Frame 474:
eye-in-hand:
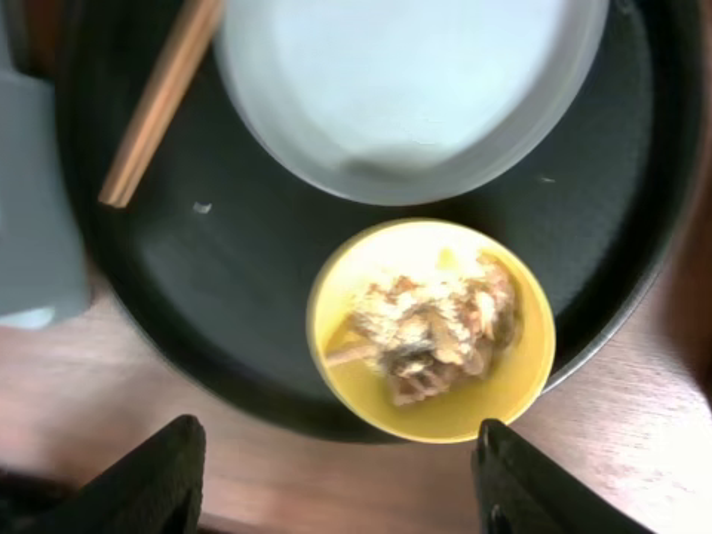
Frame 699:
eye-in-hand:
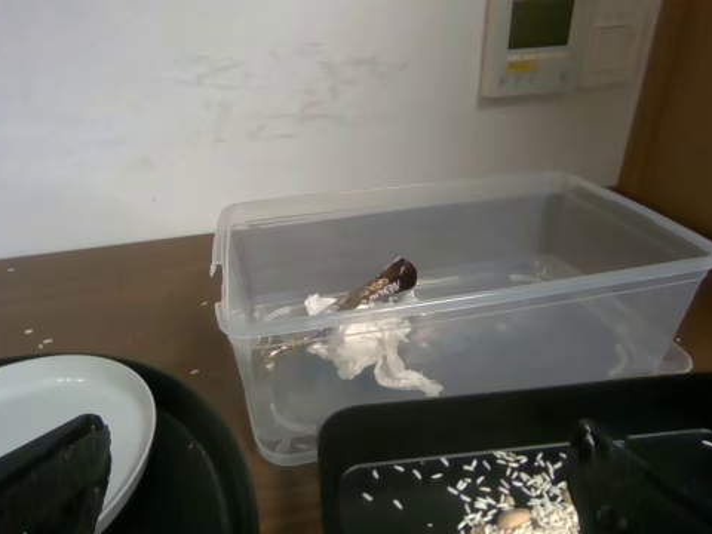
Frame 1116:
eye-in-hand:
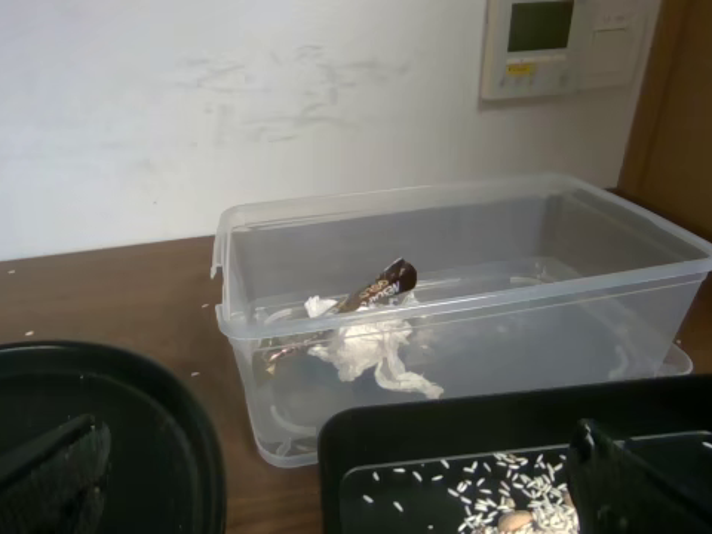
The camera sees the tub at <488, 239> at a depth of 48.9 centimetres.
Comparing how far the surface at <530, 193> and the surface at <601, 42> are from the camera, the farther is the surface at <601, 42>.
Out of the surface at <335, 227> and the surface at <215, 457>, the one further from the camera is the surface at <335, 227>.
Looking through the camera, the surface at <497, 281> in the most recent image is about 49.4 centimetres away.
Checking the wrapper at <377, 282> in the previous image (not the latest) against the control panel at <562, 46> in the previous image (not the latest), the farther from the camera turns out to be the control panel.
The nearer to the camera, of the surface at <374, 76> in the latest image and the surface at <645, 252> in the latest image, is the surface at <645, 252> in the latest image.
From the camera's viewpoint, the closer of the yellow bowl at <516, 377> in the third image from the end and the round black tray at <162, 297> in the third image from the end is the yellow bowl.
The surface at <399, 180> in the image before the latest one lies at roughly 63.8 centimetres from the camera.
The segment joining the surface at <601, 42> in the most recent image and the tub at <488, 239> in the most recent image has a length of 32.3 centimetres.
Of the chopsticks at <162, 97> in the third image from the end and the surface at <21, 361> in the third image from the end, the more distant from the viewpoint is the surface at <21, 361> in the third image from the end.
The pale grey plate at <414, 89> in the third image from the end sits 26.4 centimetres from the camera.
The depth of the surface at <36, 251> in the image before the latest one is 56.9 centimetres.
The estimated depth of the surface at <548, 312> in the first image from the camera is 23.6 centimetres.
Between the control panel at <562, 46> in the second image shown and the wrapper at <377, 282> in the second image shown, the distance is 40.8 centimetres.
